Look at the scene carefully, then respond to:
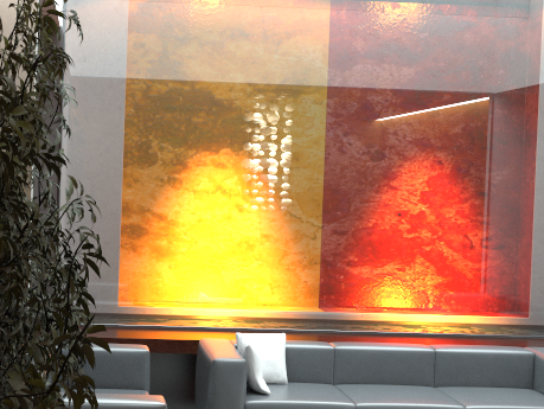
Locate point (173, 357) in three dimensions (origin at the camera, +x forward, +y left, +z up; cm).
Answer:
(828, 78, -121)

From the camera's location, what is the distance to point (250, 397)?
717 centimetres

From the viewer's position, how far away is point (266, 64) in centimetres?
882

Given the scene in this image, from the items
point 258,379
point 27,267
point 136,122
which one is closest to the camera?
point 27,267

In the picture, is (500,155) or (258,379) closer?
(258,379)

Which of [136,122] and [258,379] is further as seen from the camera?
[136,122]

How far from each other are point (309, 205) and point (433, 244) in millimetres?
1103

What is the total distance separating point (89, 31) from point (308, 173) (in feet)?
7.14

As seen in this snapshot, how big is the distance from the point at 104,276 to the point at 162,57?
1883 millimetres

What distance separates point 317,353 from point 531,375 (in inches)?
64.1

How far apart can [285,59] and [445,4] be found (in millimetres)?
1433

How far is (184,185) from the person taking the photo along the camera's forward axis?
8.73 meters

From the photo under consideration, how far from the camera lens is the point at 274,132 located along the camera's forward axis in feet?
29.0

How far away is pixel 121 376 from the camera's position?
7.22 m

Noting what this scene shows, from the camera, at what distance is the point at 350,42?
8.94 m

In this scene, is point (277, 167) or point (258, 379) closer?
point (258, 379)

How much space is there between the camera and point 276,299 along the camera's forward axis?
8886 millimetres

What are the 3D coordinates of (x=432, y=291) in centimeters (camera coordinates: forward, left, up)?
(911, -134, -73)

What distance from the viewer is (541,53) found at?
9214 millimetres

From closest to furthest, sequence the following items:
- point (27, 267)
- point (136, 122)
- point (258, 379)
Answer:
point (27, 267)
point (258, 379)
point (136, 122)

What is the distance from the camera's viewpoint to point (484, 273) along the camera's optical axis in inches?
361

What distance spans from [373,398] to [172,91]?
9.98ft

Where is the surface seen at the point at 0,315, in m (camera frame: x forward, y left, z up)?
(2.95, 0.78, -0.32)
